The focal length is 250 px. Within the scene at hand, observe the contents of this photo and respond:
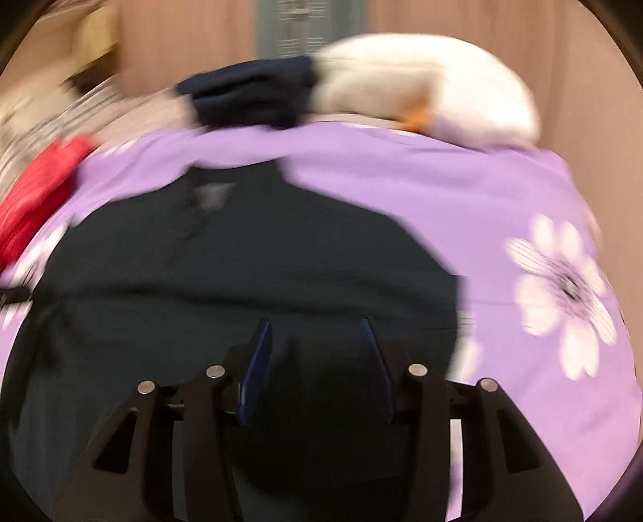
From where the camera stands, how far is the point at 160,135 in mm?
405

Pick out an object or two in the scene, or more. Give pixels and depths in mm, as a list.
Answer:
- jacket [241,261]: 227 mm
- bedspread [442,193]: 328 mm

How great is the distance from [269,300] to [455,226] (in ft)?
0.821

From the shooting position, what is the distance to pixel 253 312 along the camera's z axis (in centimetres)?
18.5

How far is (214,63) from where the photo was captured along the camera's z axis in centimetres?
80.8

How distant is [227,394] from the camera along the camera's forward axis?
6.7 centimetres

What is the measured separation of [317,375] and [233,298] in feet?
0.313

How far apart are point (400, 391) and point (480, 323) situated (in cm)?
18.1

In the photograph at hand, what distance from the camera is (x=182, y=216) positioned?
28.0cm

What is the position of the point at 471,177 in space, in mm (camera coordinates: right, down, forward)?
(244, -136, 326)

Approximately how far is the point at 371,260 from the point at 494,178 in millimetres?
302

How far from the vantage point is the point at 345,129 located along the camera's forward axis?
370mm

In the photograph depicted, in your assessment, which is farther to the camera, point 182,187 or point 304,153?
point 304,153

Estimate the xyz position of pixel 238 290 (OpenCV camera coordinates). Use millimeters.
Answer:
(-68, 25, 202)

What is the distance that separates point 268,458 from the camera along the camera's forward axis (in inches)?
4.22

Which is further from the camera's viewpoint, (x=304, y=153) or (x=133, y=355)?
(x=304, y=153)

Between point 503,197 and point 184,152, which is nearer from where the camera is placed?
point 503,197

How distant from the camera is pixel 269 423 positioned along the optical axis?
0.122m
